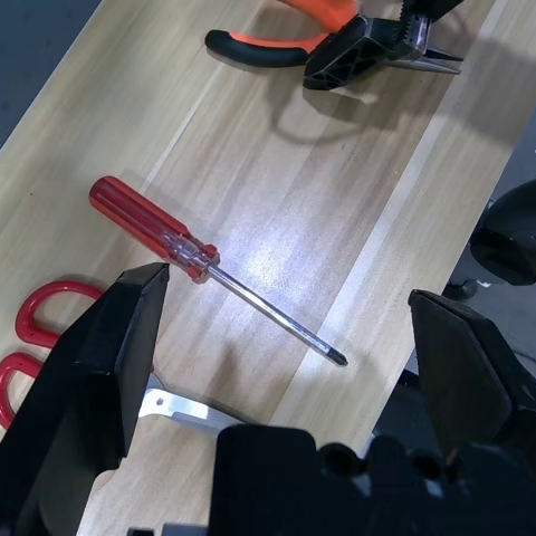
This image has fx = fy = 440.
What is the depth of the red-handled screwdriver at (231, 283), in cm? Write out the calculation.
Real size ≈ 18.7 cm
Opposite edges: (93, 184), (345, 365)
Apparent size = √((345 − 93)² + (365 − 184)²) = 310 px
Distance = focal length × real size / apparent size = 440 × 18.7 / 310 = 26.5 cm
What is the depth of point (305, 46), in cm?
27.5
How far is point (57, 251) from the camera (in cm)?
28.9
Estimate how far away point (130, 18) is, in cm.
31.5
